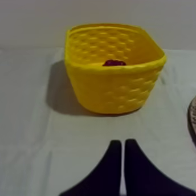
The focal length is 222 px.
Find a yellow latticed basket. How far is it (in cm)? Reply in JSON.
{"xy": [114, 87], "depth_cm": 38.0}
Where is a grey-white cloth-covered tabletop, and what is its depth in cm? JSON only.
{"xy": [11, 135], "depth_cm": 37.1}
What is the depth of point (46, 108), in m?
0.442
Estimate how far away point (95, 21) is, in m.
0.653
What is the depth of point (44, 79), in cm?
52.5
